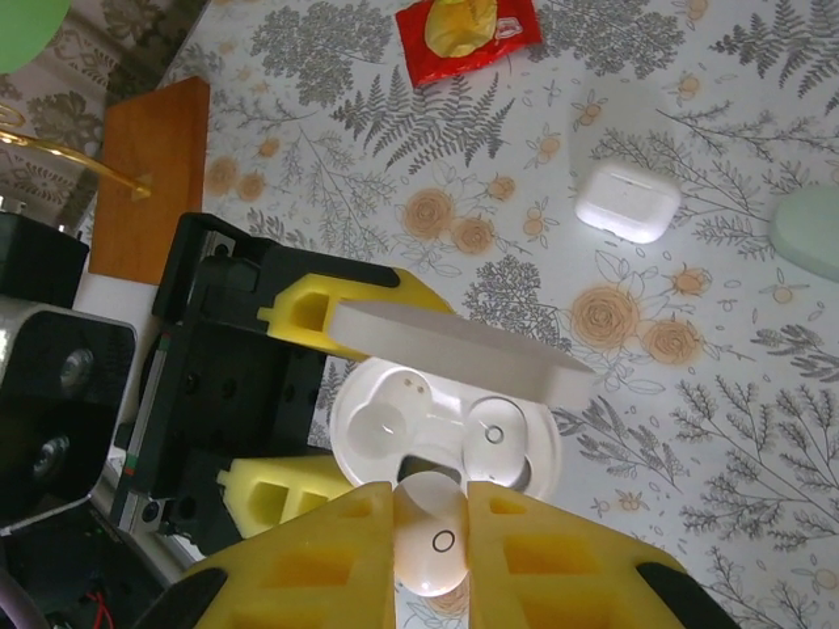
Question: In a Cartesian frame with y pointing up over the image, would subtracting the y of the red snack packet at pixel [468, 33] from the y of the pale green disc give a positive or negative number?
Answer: Negative

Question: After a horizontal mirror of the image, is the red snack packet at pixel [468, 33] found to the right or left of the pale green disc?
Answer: Right

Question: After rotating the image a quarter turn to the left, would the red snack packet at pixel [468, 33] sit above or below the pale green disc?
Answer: Below

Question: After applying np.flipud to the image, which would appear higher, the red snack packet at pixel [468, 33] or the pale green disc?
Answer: The pale green disc

